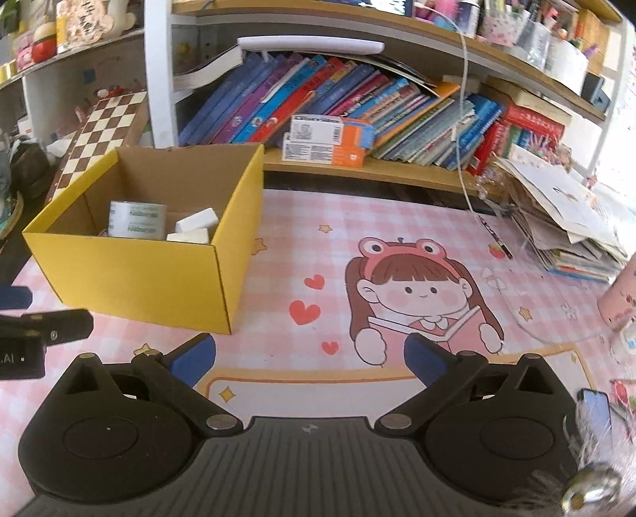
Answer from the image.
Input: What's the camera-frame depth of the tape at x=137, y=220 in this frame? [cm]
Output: About 31.3 centimetres
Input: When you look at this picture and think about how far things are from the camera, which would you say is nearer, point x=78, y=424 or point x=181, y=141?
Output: Point x=78, y=424
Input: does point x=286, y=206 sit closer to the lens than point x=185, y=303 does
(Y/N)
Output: N
